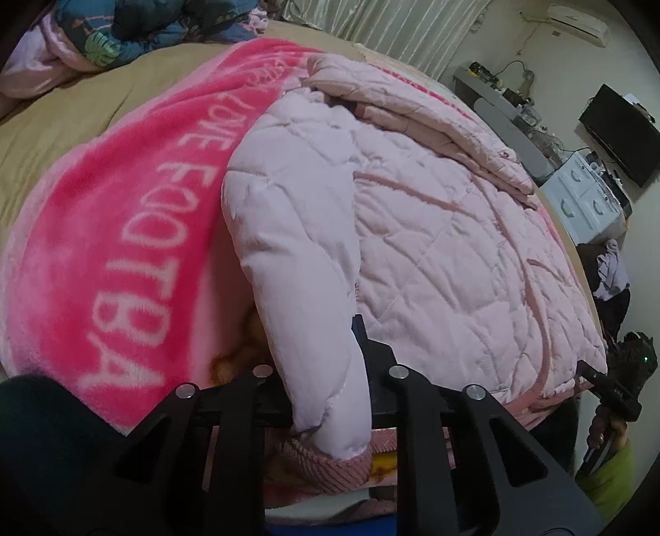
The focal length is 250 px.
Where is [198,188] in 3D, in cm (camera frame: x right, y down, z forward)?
(-9.4, -5.3, 15.9)

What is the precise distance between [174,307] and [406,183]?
20.0cm

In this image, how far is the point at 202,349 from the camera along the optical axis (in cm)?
11.5

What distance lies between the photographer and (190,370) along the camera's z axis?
0.107 meters

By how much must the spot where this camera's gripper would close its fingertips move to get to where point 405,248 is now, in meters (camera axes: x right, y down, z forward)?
(0.048, -0.043, 0.024)

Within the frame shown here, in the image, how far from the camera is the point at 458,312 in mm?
142

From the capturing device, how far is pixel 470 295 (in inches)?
5.99

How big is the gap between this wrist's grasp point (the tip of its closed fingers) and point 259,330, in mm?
39

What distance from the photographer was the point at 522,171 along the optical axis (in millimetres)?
362

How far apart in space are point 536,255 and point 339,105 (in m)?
0.338

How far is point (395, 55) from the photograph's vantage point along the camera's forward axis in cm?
197.9

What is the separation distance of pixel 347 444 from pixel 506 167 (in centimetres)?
46.4

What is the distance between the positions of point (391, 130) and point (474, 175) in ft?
0.498

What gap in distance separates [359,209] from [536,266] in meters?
0.259

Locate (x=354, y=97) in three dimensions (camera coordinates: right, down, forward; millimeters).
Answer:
(33, -215, 281)

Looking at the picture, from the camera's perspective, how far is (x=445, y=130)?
30.1 centimetres

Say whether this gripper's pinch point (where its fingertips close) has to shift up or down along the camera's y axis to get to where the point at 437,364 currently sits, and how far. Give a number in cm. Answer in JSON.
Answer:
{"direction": "down", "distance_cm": 2.1}

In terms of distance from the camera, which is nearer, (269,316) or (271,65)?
(269,316)

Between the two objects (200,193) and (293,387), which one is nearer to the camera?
(293,387)

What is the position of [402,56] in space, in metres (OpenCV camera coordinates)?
(0.784, -2.228, 1.992)

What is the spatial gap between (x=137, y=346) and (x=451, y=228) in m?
0.224

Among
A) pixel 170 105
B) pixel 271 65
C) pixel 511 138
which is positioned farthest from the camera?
pixel 511 138

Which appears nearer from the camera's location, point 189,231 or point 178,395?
point 178,395

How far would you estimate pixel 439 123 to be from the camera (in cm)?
29.5

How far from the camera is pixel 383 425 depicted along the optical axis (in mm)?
68

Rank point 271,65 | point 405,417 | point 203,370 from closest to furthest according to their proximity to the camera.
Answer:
point 405,417 → point 203,370 → point 271,65

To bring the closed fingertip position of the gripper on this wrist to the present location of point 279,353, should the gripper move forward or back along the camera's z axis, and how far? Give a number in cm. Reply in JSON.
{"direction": "back", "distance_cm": 4.8}
